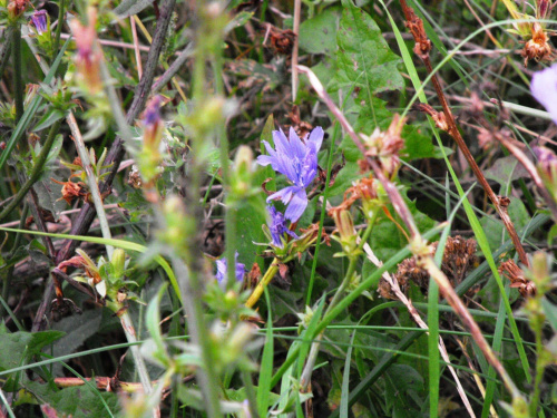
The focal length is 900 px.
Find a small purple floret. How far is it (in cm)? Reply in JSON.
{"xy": [293, 167], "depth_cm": 39.3}
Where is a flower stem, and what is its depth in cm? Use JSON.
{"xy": [333, 304], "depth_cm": 31.8}
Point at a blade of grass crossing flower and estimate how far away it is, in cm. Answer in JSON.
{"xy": [323, 213], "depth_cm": 37.5}
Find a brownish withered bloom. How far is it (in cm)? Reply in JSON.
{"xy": [449, 266], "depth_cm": 41.7}
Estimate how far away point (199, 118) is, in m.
0.239
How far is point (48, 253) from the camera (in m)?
0.444
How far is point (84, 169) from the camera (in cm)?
41.6
